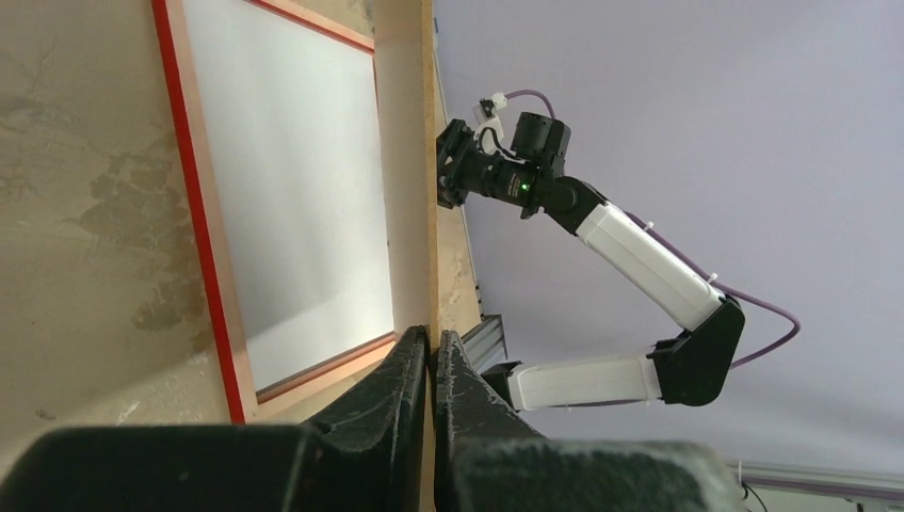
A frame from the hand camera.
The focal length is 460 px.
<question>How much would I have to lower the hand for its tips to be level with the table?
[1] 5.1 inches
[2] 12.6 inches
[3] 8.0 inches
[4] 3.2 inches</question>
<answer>2</answer>
